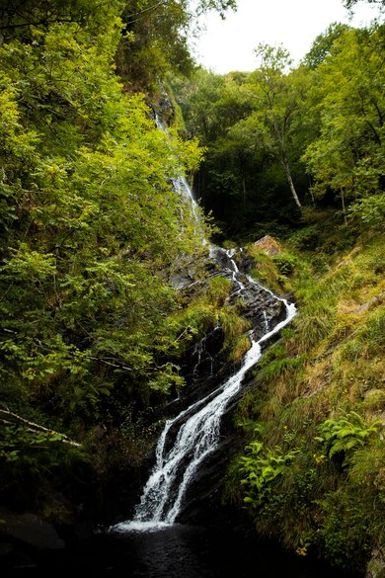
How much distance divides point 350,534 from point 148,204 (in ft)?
19.2

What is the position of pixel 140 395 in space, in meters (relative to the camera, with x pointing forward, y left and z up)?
(9.77, 1.45, -3.00)

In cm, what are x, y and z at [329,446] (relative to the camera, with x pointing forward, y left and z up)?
(552, -219, -252)

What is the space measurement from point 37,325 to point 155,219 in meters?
2.99

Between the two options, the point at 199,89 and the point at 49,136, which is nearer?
the point at 49,136

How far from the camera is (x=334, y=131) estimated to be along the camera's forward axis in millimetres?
13470

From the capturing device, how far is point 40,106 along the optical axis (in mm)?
4870

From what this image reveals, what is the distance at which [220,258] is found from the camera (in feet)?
57.1

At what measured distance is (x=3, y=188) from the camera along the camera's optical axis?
12.9 ft

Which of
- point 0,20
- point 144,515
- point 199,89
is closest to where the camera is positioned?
point 0,20

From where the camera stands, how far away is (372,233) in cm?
1406

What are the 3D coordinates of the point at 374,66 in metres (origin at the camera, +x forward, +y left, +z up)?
(13.01, -6.77, 8.25)

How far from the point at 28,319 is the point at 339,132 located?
13.6 m

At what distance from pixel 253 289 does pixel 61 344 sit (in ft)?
33.1

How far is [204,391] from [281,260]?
28.0 ft

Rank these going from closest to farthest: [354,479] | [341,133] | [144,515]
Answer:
[354,479] → [144,515] → [341,133]

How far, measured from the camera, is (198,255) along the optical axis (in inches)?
526

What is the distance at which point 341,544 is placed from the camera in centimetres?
453

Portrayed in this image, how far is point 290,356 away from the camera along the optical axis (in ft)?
28.9

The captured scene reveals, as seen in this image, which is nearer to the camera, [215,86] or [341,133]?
[341,133]

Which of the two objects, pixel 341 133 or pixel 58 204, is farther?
pixel 341 133

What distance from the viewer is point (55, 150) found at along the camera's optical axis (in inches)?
240

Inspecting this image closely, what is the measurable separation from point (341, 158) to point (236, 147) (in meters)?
10.3
